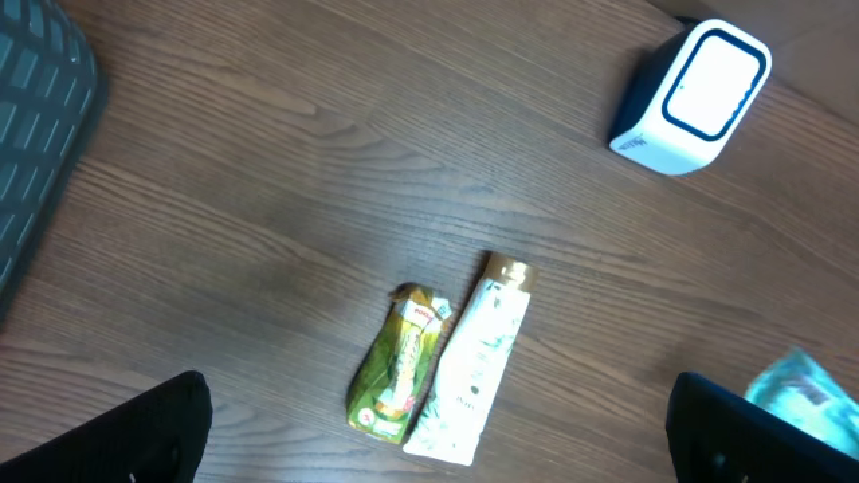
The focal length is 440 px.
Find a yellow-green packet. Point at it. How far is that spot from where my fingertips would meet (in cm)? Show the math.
Where the fingertips would meet: at (428, 397), depth ≈ 9.5 cm
Yellow-green packet: at (389, 380), depth ≈ 37.8 cm
Forward = object depth - fingertip depth = 37.8 - 9.5 = 28.3 cm
Right of the fingertips ≈ -3.6 cm
Down from the fingertips ≈ 8.5 cm
Total distance = sqrt(forward^2 + right^2 + down^2) = sqrt(28.3^2 + (-3.6)^2 + 8.5^2) = 29.8 cm
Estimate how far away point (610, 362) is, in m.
0.467
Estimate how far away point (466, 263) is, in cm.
43.4
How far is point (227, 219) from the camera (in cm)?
39.2
